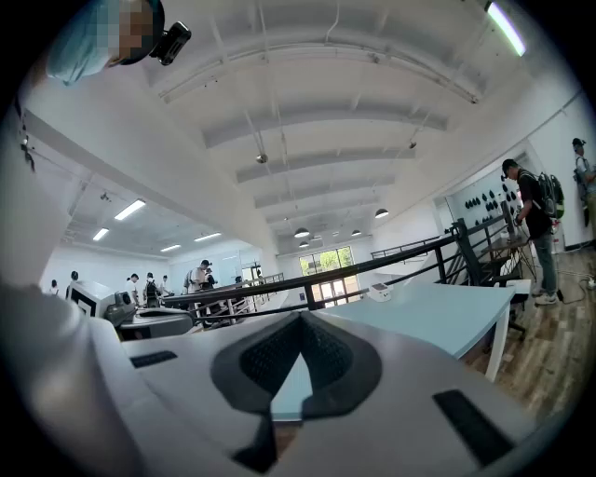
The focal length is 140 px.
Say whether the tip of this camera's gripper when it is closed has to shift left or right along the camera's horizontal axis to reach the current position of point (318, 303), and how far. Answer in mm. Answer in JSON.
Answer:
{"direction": "right", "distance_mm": 161}

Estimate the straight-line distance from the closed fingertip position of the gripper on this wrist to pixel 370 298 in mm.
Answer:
1067

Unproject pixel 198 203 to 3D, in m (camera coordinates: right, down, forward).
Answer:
(-1.769, -0.647, 2.110)

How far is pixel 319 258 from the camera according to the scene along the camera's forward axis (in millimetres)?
5999

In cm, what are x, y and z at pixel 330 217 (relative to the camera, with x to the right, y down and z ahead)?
(136.0, -104.6, 626.8)

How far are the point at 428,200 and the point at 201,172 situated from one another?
6.26 meters

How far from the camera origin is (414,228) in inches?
173.04

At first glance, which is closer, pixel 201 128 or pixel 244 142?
pixel 201 128

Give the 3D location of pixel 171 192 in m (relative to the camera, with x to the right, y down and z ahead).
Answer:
(-1.764, -0.663, 1.483)

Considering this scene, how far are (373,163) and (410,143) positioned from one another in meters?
1.81

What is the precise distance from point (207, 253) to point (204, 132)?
423.0cm

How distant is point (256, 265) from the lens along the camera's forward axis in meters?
5.08

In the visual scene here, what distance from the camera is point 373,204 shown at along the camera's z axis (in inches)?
239.65

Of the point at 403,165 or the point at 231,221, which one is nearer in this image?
the point at 231,221

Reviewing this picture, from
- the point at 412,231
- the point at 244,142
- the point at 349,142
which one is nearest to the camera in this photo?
the point at 244,142

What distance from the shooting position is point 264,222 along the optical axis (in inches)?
223.99

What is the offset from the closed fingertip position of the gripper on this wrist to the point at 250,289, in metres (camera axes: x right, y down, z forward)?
(-0.407, 0.357, 1.008)

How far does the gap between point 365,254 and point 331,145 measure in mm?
4806

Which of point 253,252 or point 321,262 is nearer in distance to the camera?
point 253,252

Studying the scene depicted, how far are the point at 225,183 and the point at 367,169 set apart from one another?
4.34 m

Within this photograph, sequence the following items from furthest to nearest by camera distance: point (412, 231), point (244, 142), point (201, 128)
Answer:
point (412, 231) → point (244, 142) → point (201, 128)

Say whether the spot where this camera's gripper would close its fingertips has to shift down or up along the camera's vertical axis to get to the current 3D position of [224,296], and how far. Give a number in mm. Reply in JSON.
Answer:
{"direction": "down", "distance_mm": 445}

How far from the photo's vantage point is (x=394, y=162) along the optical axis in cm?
389.6

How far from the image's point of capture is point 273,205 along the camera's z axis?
16.090 ft

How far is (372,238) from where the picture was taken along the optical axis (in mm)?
6457

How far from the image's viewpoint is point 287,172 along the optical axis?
12.228 feet

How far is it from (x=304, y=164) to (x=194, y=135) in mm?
2649
